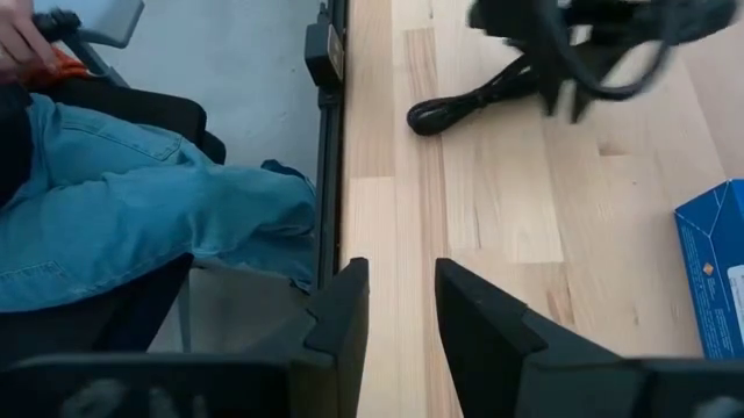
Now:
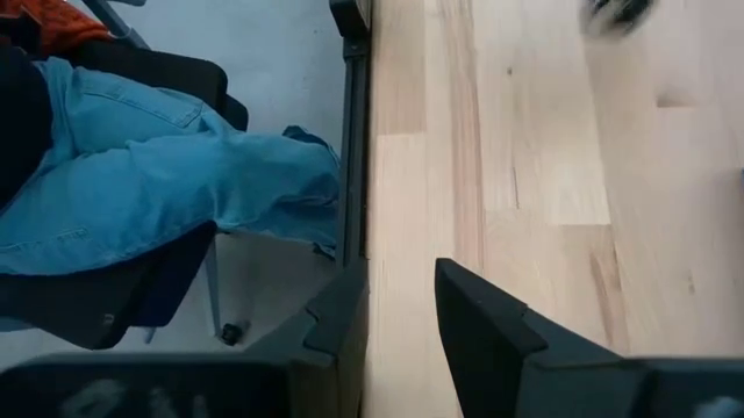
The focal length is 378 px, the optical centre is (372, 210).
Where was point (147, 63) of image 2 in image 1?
[126, 100]
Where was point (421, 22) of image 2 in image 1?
[392, 75]
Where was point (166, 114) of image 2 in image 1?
[145, 149]
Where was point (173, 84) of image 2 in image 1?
[153, 119]
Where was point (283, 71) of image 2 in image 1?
[262, 107]
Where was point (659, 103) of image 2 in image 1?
[602, 152]
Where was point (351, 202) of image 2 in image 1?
[325, 241]
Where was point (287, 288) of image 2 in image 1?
[261, 323]
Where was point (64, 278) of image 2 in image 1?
[26, 315]
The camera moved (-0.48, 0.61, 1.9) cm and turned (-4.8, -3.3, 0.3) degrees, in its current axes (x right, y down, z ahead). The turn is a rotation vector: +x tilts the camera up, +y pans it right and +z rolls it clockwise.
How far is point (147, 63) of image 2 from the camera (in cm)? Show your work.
Same point in image 1: (126, 100)
Lens distortion: small
Corrected for the turn = (126, 100) rotated by (4.8, 3.3, -0.3) degrees = (149, 71)
Disparity in y = 71 - 63 = 8 px, too small to triangulate
Depth: about 74.9 cm
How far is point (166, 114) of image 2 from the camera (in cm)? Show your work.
Same point in image 1: (145, 149)
Lens distortion: small
Corrected for the turn = (145, 149) rotated by (4.8, 3.3, -0.3) degrees = (170, 120)
Disparity in y = 120 - 114 = 6 px, too small to triangulate
Depth: about 60.4 cm
